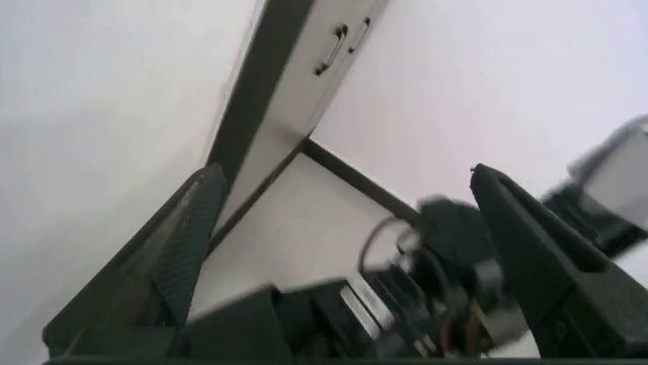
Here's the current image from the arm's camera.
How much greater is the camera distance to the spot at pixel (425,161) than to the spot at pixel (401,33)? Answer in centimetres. About 19.5 centimeters
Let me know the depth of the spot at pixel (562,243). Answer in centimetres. About 8.6 centimeters
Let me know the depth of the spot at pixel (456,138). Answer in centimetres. About 114.3 centimeters
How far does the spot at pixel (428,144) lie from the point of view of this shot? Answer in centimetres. About 115.9 centimeters
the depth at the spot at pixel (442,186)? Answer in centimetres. About 116.8 centimeters
